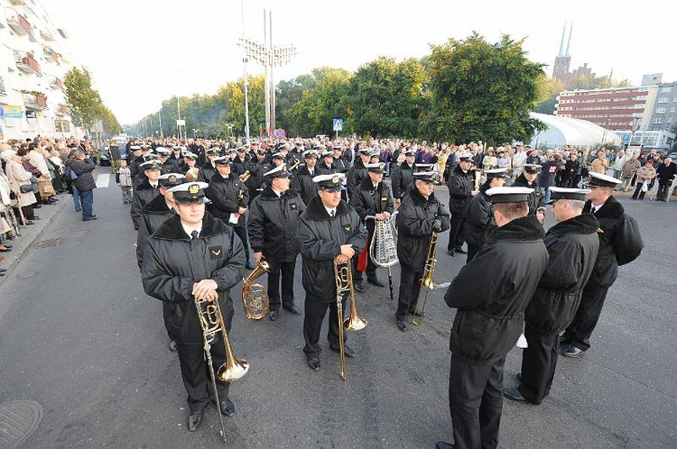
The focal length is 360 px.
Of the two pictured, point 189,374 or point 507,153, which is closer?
point 189,374

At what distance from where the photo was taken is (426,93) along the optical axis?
37.7 m

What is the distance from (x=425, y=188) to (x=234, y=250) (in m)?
2.90

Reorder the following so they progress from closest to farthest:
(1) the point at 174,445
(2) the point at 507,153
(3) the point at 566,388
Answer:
(1) the point at 174,445 < (3) the point at 566,388 < (2) the point at 507,153

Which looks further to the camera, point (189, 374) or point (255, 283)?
point (255, 283)

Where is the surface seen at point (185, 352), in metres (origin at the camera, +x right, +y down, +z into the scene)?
(-1.43, 1.20, 3.36)

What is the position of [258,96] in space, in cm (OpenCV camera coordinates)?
(-1469, -2365, 6588)

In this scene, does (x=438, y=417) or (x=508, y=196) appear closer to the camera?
(x=508, y=196)

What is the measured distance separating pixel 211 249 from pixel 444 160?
18314 mm

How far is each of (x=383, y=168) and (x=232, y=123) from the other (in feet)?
221

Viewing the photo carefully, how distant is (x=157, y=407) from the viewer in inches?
150

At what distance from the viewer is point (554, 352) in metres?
3.78

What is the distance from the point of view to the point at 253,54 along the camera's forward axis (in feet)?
117

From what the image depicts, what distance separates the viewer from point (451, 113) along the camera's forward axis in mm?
26172

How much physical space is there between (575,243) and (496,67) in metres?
24.4

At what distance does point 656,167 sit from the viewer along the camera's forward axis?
19.1m

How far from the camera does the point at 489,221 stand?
6305 mm

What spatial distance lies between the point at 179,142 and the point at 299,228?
100 ft

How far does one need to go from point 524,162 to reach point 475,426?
59.4 ft

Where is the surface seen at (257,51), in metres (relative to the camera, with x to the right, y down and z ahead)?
(-8.13, -17.40, 36.06)

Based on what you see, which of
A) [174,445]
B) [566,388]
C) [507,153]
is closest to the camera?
[174,445]

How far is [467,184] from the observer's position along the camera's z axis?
819 cm

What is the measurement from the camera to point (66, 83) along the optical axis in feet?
130
